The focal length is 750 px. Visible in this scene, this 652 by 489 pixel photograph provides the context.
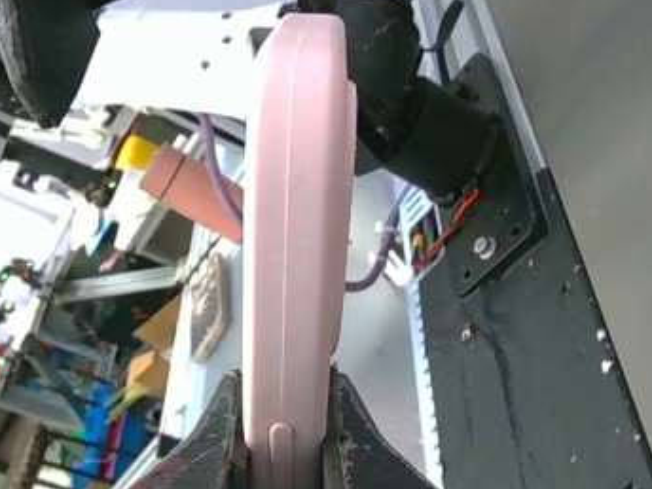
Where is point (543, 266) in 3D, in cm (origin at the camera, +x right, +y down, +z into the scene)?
(11.6, 1.2, 39.8)

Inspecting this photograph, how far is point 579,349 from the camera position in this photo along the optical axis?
1.145 ft

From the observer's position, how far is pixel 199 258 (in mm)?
1035

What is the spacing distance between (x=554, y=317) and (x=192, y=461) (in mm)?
306

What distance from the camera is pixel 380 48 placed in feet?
1.372

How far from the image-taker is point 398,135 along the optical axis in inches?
17.52

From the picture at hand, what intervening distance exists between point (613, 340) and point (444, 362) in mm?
115

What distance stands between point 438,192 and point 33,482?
3.022 m

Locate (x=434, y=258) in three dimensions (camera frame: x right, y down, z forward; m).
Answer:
(0.071, 0.010, 0.490)

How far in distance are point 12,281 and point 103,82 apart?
2.714m

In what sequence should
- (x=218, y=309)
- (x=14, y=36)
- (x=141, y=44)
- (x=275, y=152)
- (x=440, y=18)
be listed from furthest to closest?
(x=218, y=309) → (x=440, y=18) → (x=141, y=44) → (x=14, y=36) → (x=275, y=152)

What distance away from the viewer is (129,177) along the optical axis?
1.387 m

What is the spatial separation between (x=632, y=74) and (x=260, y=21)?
210 mm

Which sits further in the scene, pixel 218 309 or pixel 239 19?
pixel 218 309

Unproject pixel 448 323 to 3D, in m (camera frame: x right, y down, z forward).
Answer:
(0.073, 0.047, 0.446)

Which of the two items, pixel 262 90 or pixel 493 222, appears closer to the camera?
pixel 262 90

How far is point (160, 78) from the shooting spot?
465 mm

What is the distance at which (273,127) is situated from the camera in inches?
3.62

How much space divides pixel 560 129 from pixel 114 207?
44.26 inches

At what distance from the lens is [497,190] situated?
45.2cm

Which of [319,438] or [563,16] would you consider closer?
[319,438]

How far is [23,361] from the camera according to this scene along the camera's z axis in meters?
3.149

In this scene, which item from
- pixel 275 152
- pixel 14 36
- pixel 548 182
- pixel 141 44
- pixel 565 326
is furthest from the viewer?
pixel 141 44
